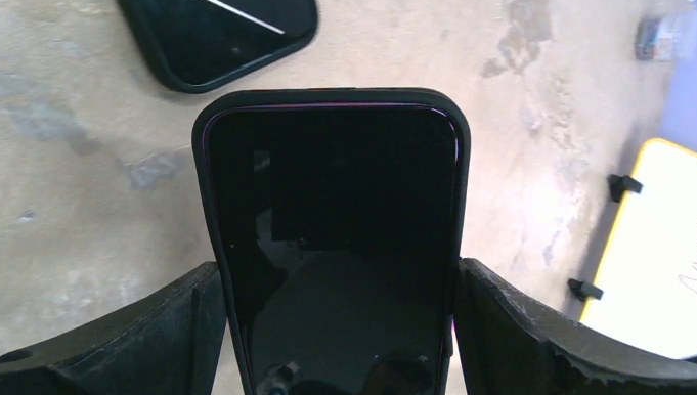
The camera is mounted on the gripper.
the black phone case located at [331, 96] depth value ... 4.4 in
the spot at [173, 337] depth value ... 3.9 in
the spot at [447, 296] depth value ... 5.4 in
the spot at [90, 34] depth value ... 5.7 in
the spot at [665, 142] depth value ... 22.5 in
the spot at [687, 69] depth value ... 28.7 in
